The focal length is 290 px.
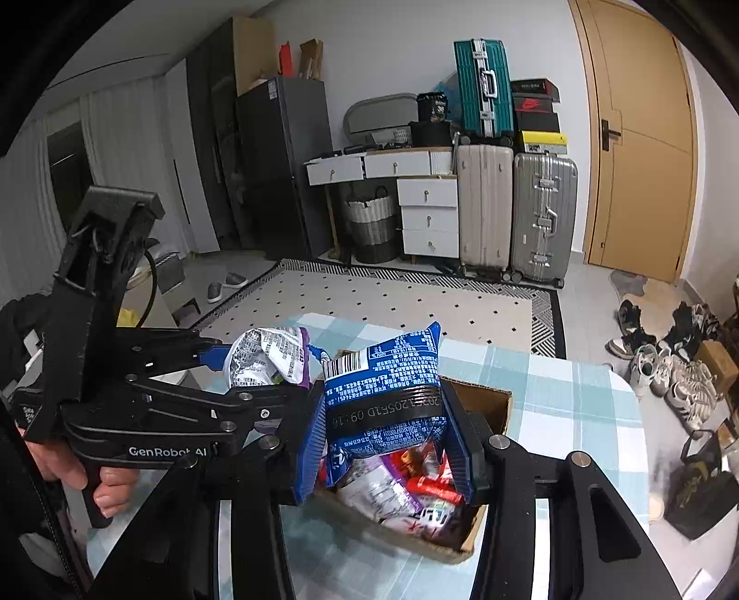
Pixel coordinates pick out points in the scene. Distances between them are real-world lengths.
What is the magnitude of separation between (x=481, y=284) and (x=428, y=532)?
4.759ft

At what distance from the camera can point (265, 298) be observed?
1.644 metres

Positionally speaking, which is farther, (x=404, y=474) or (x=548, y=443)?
(x=548, y=443)

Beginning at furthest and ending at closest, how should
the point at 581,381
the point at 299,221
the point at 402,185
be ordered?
the point at 299,221 > the point at 402,185 > the point at 581,381

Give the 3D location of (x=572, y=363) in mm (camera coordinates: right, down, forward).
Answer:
(300, 70, 373)

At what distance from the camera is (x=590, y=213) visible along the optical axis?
1.463 m

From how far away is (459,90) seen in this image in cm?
110.1

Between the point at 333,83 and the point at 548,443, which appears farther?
the point at 333,83

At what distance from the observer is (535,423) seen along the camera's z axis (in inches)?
11.93

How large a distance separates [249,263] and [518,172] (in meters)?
2.069

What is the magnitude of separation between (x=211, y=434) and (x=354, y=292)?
1.490m

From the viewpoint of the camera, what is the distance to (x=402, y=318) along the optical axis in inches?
51.38

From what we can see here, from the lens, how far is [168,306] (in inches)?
52.20

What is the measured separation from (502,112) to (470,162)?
35.0 cm

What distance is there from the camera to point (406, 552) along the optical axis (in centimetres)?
20.2

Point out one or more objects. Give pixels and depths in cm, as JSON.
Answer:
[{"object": "blue snack bag", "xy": [385, 393], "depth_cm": 10.4}]

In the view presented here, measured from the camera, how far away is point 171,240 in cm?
237.7

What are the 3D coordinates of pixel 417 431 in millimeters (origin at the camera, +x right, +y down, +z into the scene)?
(12, 40, 96)
